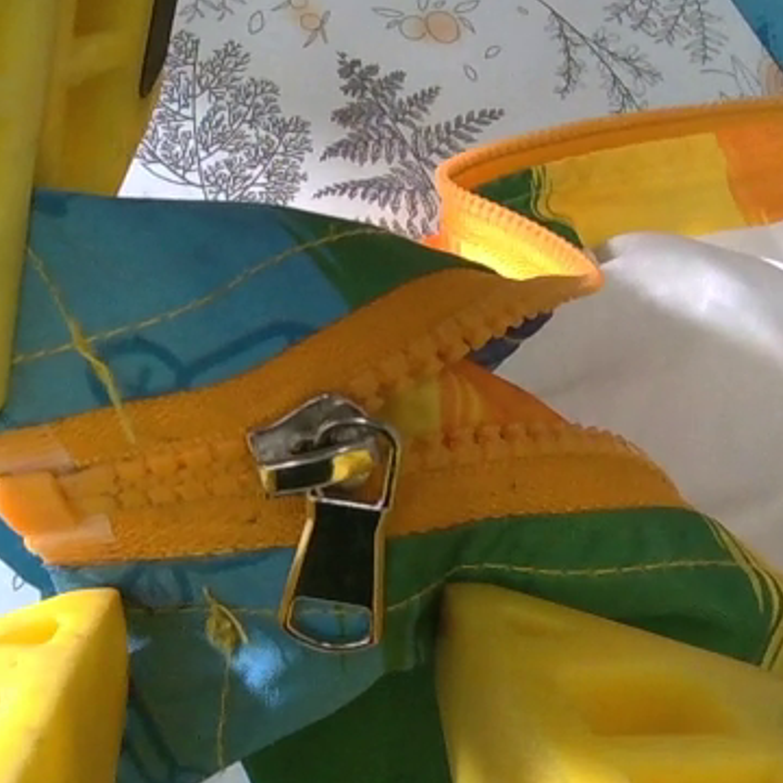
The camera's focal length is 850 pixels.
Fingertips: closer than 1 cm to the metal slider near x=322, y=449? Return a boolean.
False
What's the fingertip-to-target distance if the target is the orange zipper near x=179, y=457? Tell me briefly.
2.7 cm, roughly.
